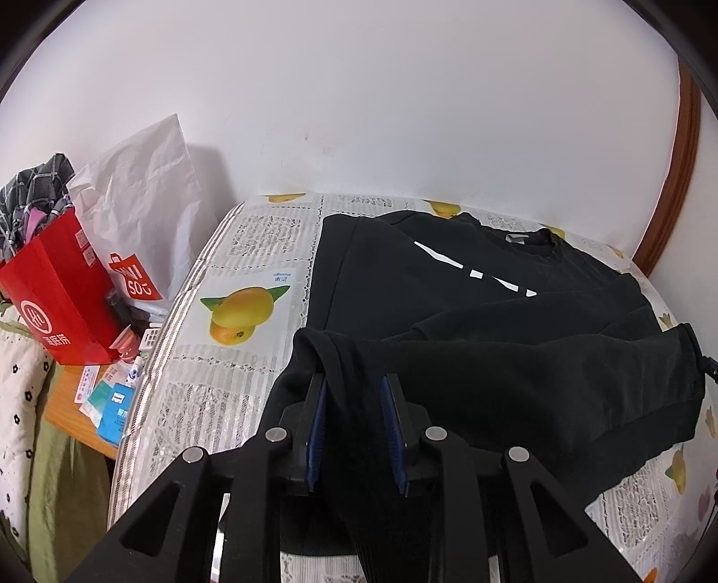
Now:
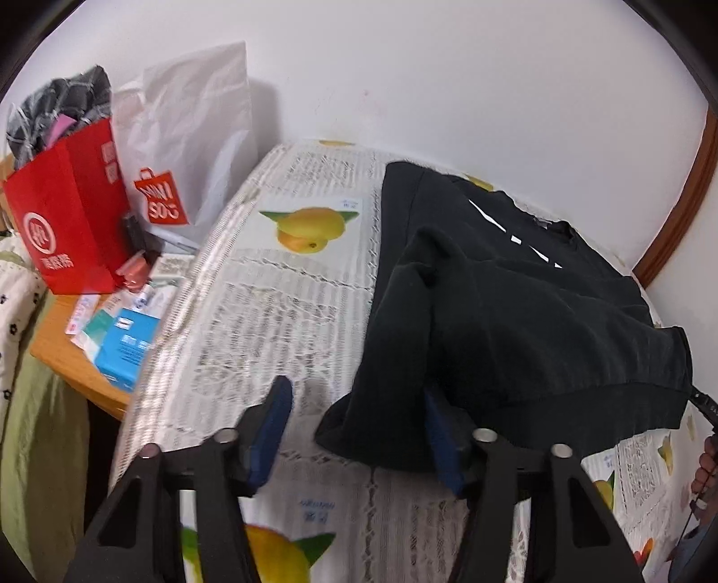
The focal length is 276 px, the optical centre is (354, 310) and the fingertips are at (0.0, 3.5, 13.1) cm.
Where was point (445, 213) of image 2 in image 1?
[379, 268]
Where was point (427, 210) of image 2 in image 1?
[359, 270]
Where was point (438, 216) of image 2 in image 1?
[372, 274]
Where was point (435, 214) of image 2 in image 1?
[368, 272]
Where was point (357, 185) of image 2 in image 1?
[300, 245]
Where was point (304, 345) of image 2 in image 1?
[232, 435]
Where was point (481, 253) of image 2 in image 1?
[422, 310]
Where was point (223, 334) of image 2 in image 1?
[169, 429]
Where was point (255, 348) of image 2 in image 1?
[193, 439]
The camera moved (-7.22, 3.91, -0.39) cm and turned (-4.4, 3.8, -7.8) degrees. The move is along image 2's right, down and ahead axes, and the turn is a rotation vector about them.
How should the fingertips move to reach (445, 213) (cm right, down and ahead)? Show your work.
In image 1: (379, 268)
Lens distortion: too large to triangulate
Estimated depth ≈ 23.7 cm
Right of the camera ≈ 8.5 cm
Down from the camera ≈ -9.1 cm
From the fingertips = (right, down, depth) - fingertips = (8.5, -9.1, 23.7) - (0.0, 3.5, 13.1) = (8.5, -12.6, 10.6) cm
Between the fingers? no
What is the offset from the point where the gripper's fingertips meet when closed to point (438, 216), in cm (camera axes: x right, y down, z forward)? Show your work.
In image 1: (372, 274)
Lens distortion: too large to triangulate
Estimated depth ≈ 23.2 cm
Right of the camera ≈ 7.7 cm
Down from the camera ≈ -8.5 cm
From the fingertips = (right, down, depth) - fingertips = (7.7, -8.5, 23.2) - (0.0, 3.5, 13.1) = (7.7, -12.0, 10.1) cm
Between the fingers? no
